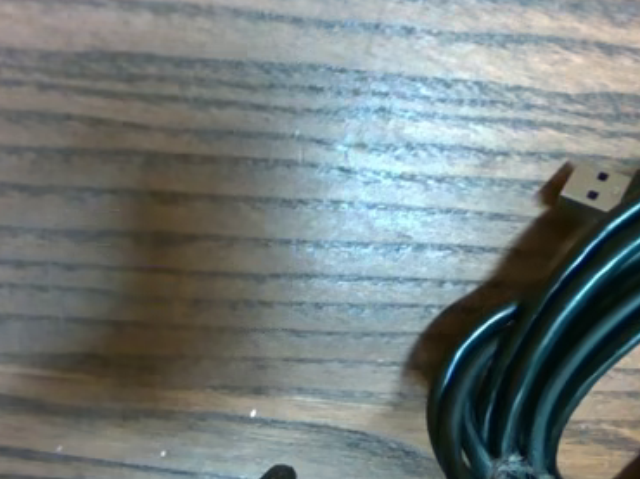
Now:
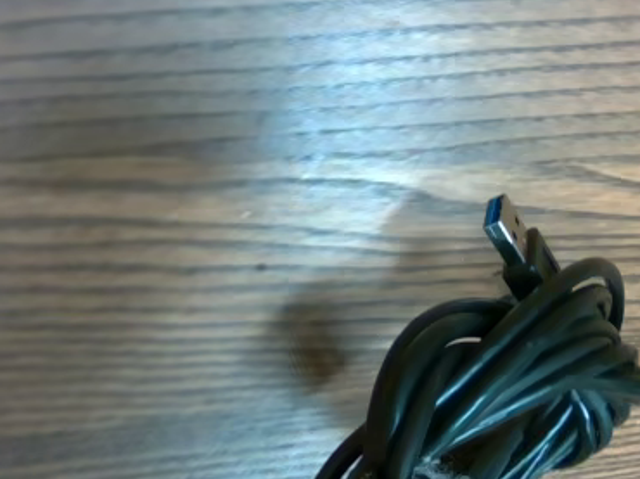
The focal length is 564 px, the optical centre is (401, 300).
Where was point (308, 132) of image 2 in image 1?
[268, 357]
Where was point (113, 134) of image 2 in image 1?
out of view
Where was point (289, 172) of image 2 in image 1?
[233, 404]
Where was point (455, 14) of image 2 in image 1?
[486, 234]
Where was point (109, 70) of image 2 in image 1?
[11, 251]
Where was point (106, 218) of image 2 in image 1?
out of view
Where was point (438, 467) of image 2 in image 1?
on the gripper
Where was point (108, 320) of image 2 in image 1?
out of view
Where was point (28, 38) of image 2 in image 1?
out of view
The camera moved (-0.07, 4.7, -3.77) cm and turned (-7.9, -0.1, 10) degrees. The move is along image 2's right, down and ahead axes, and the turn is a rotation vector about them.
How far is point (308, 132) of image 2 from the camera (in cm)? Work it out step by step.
Match in image 1: (268, 357)
Lens distortion: small
With the camera's turn undone = (268, 357) rotated by (7.9, 0.1, -10) degrees = (275, 301)
Disparity in y = 301 − 132 = 169 px
Pixels from centre = 301 − 300 = 1 px
Depth = (focal length × move down − pixels from centre × move ahead) / disparity = (564 × 4.7 − 1 × (-3.77)) / 169 = (2650.8 − (-3.77)) / 169 = 2654.57 / 169 = 15.7 cm
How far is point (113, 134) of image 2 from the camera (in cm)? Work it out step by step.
Match in image 1: out of view, so can't triangulate
Estimated depth ≈ 14.2 cm
